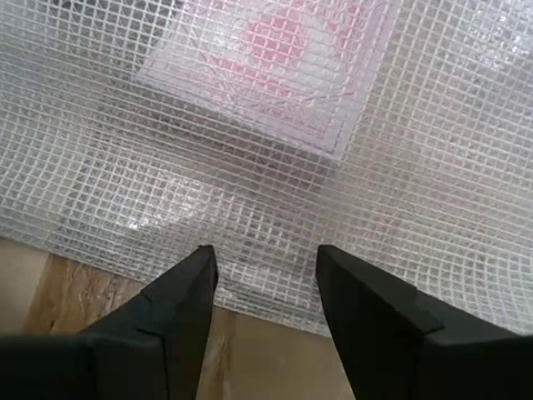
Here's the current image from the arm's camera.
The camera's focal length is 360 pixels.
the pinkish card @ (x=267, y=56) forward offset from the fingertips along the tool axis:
0.038 m
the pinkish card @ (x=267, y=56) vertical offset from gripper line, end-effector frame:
0.061 m up
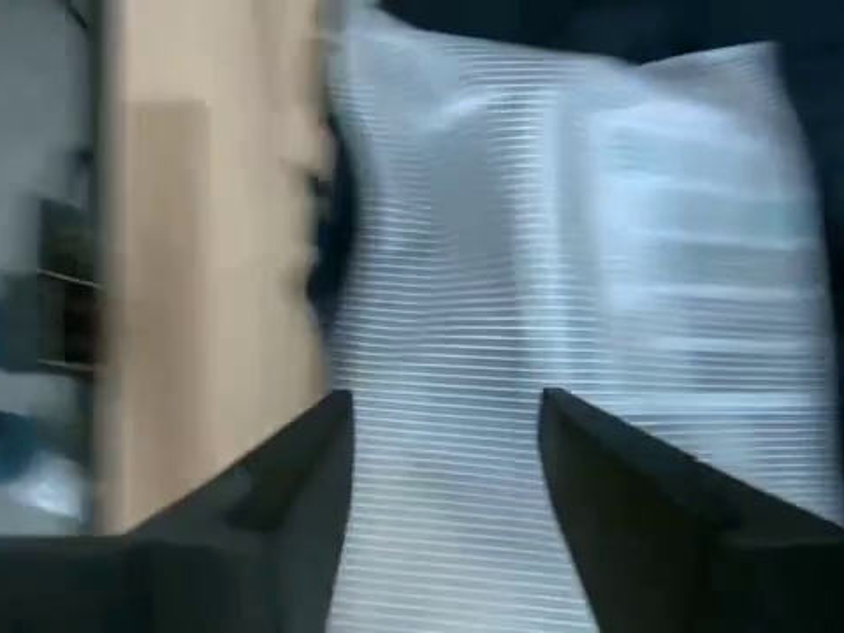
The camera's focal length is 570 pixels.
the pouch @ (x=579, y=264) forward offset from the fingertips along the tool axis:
0.111 m
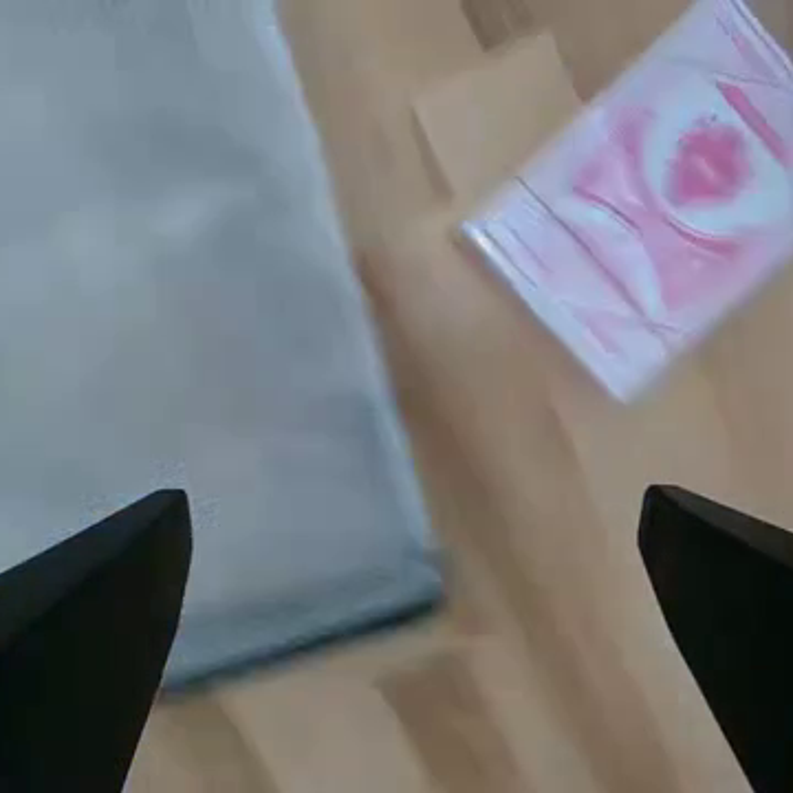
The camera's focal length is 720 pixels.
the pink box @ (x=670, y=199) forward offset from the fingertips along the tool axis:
0.098 m
